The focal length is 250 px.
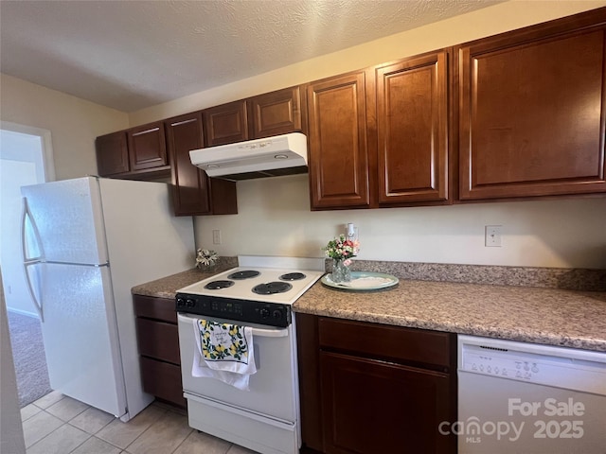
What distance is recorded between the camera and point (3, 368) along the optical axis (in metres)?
0.69

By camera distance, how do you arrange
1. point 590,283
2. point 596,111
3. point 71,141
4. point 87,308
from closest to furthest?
1. point 596,111
2. point 590,283
3. point 87,308
4. point 71,141

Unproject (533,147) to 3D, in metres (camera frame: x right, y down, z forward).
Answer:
(1.03, -0.36, 1.12)

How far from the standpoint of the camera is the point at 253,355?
130 centimetres

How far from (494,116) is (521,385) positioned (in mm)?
1131

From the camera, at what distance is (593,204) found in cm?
127

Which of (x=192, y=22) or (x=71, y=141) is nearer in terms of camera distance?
(x=192, y=22)

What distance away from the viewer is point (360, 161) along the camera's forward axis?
1420mm

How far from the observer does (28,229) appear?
1.86 m

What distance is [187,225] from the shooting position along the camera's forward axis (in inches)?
88.3

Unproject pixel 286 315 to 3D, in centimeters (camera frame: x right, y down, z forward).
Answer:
(-8, 44, 126)

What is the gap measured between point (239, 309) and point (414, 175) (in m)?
1.18

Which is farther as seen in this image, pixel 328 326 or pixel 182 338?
pixel 182 338

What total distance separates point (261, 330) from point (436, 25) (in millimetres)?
2005

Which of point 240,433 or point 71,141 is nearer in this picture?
point 240,433

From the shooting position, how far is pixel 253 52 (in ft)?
5.51

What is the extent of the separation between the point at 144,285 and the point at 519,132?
2359mm

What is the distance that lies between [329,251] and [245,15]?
1396 mm

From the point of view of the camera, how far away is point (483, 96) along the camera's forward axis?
3.85ft

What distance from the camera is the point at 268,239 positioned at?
2066 millimetres

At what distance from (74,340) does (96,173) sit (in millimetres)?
1439

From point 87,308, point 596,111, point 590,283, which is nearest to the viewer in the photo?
point 596,111

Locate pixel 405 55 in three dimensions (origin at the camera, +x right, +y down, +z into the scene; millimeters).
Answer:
(636, -1063, 1552)
